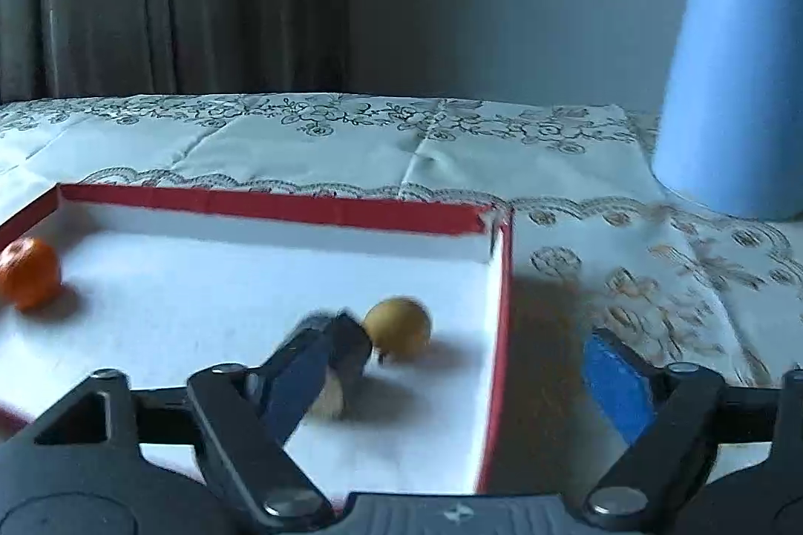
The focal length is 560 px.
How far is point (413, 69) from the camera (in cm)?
125.9
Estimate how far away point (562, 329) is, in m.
0.273
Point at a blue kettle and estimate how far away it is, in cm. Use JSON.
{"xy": [759, 69], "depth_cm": 35.3}
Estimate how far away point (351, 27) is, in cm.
129.1
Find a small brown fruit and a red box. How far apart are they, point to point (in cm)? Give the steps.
Small brown fruit: pixel (397, 326), depth ≈ 22.9 cm
Red box: pixel (496, 343), depth ≈ 21.8 cm
Offset across the image ≈ 4.1 cm
Depth offset = 22.9 - 21.8 = 1.1 cm
Distance = sqrt(offset across the image^2 + depth offset^2) = sqrt(4.1^2 + 1.1^2) = 4.2 cm
